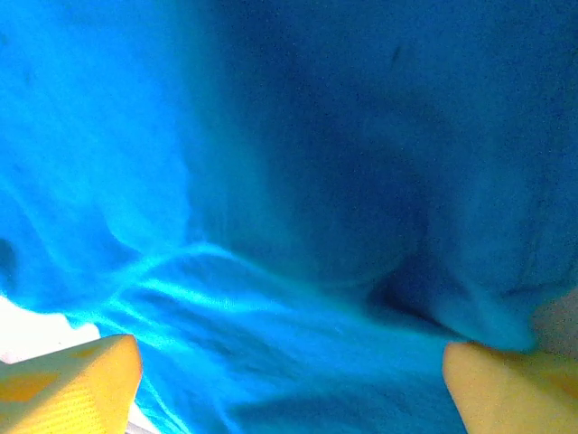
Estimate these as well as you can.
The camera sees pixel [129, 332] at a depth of 15.6 centimetres.
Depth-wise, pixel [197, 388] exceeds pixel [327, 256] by 6.5 centimetres.
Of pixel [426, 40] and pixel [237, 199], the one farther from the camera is pixel [237, 199].
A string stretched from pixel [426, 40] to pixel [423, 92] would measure 0.9 centimetres.
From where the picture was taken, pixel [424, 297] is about 8.7 centimetres away.
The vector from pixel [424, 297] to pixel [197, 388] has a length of 11.6 centimetres.
